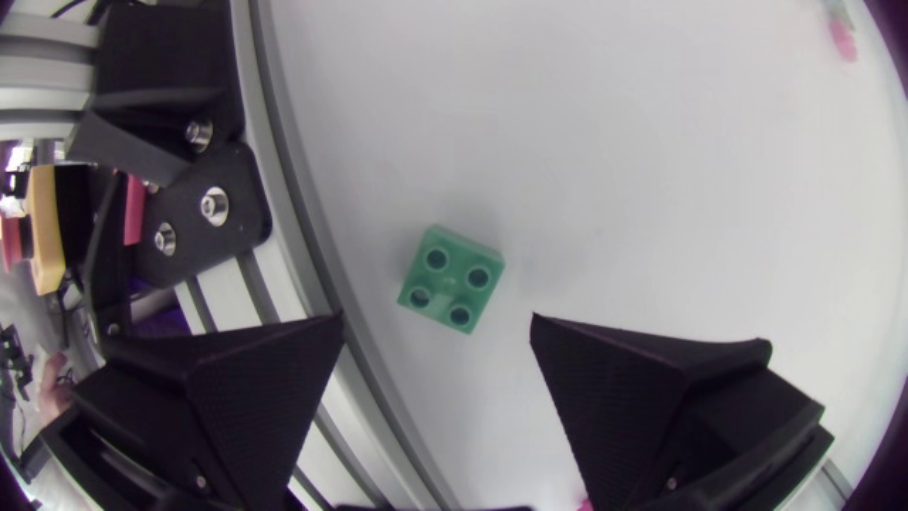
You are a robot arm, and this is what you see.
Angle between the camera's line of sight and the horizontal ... 77 degrees
